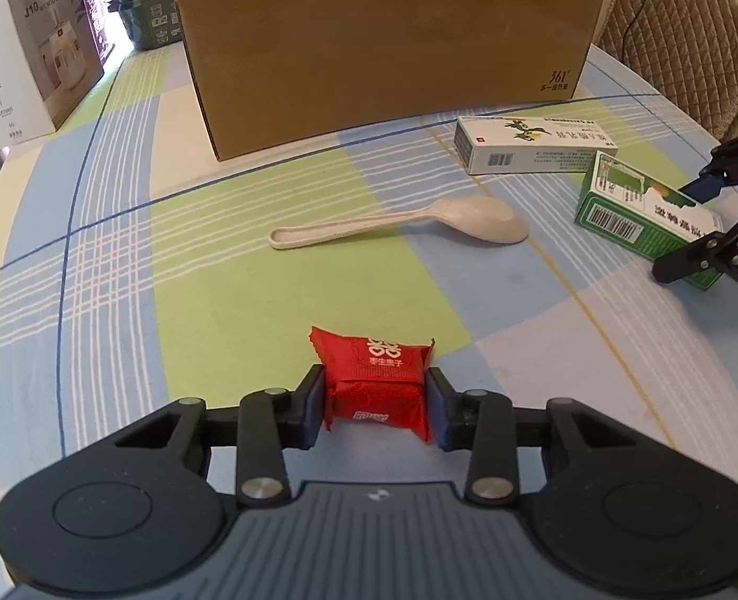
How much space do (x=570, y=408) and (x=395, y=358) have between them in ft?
0.237

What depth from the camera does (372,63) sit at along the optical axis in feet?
0.764

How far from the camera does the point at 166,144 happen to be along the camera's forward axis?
273 mm

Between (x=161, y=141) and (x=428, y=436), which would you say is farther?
(x=161, y=141)

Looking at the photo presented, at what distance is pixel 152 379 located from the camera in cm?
17.3

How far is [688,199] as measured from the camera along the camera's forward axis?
206 millimetres

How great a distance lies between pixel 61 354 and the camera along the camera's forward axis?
176 mm

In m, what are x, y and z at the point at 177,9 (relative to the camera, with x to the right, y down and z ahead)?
(-0.109, -0.160, 0.155)

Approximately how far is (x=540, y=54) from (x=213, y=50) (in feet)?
0.841

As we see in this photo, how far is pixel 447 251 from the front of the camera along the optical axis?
21.7 centimetres

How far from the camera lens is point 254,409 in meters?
0.093

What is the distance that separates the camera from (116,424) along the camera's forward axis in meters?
0.159

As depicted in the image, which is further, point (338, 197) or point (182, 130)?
point (182, 130)

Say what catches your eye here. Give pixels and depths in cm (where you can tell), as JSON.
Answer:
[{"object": "long white box", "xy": [534, 148], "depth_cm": 23.8}, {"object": "red snack packet", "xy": [375, 382], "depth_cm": 14.0}, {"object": "green box", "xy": [629, 208], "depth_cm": 20.0}, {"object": "large open cardboard box", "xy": [386, 39], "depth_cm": 21.9}, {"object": "beige spoon", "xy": [412, 219], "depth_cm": 21.6}, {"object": "quilted chair", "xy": [692, 34]}]

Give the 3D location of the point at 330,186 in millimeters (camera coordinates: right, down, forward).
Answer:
(-25, -73, 247)

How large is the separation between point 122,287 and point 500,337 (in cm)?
21.4

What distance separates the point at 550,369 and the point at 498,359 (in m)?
0.028
